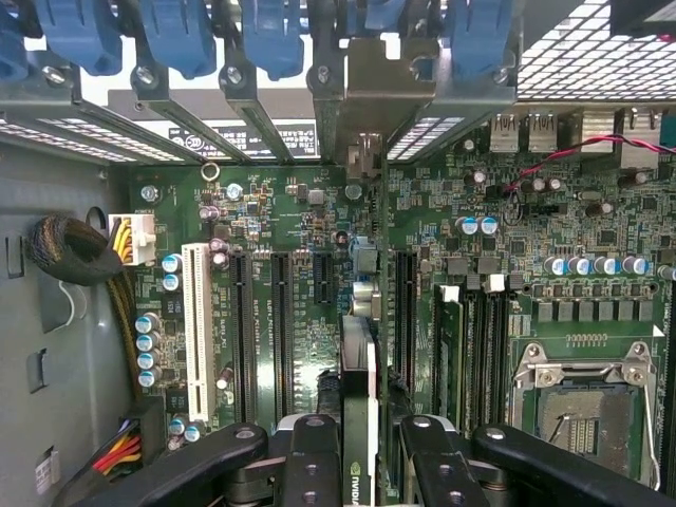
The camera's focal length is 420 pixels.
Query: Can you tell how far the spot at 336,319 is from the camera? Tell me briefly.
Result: The depth at the spot at 336,319 is 8.3 inches.
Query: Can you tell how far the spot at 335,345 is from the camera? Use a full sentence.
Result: Looking through the camera, the spot at 335,345 is about 8.3 inches away.
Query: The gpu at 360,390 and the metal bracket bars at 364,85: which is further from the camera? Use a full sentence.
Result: Measured from the camera, the farther of the gpu at 360,390 and the metal bracket bars at 364,85 is the gpu.
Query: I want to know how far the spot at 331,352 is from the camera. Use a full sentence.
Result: In camera coordinates, the spot at 331,352 has a depth of 8.4 inches.
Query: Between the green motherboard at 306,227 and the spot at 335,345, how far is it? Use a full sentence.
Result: Going straight from the spot at 335,345 to the green motherboard at 306,227 covers 2.4 inches.
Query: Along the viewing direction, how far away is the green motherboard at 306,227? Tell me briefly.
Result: The green motherboard at 306,227 sits 8.1 inches from the camera.
